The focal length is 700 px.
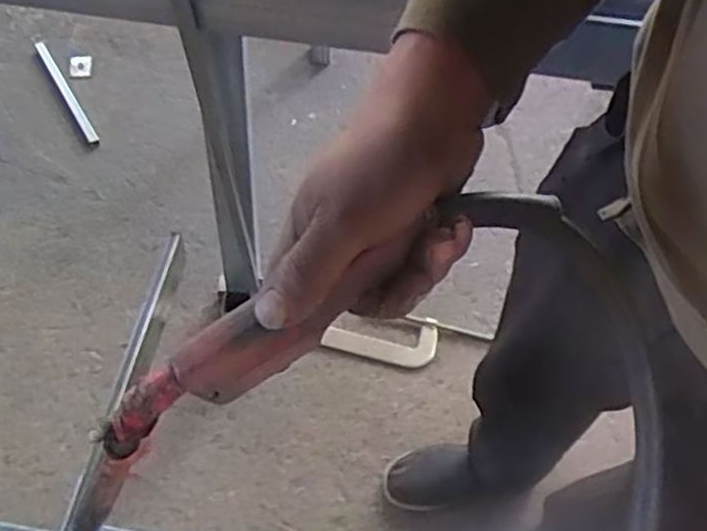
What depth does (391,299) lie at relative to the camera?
0.351 metres

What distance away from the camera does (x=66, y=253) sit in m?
1.479

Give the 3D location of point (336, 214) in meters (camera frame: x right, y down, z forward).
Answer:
(-0.007, -0.022, 0.308)

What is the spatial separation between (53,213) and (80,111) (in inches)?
11.98

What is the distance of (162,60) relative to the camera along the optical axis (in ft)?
5.864

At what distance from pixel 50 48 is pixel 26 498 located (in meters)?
1.169

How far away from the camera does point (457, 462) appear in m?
1.196

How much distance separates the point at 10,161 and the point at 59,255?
0.307m

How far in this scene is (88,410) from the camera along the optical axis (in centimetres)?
128.9

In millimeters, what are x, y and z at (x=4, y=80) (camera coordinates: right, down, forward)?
(-872, -462, 1756)

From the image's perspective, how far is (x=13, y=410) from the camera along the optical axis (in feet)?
4.254

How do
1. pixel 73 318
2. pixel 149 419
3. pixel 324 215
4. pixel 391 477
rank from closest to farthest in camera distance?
pixel 324 215 < pixel 149 419 < pixel 391 477 < pixel 73 318

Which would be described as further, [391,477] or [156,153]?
[156,153]

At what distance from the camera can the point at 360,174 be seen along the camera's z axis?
31.0cm

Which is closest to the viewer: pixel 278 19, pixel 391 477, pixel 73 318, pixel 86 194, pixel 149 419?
pixel 149 419

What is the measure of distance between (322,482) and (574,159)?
32.43 inches

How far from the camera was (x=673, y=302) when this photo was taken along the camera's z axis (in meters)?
0.482

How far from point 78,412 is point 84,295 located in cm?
25.5

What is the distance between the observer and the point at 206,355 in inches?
13.24

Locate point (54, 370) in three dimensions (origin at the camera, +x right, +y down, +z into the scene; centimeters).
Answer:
(-56.8, 19.9, 133.6)

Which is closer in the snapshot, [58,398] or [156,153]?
[58,398]

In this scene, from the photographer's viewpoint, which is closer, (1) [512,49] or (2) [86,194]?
(1) [512,49]

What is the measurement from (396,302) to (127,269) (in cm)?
123.0
